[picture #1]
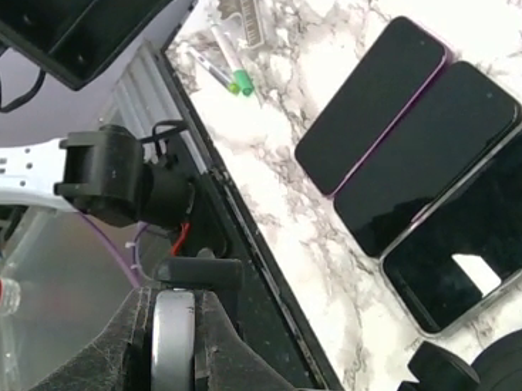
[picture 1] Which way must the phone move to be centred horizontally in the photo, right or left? left
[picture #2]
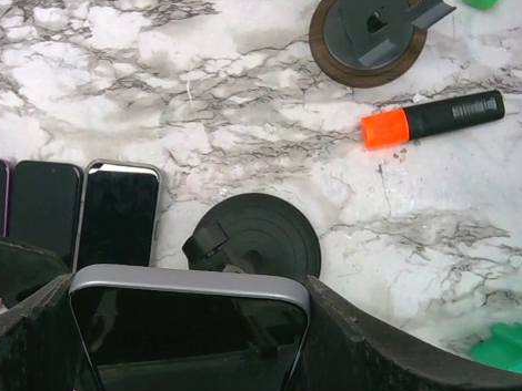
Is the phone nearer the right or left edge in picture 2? left
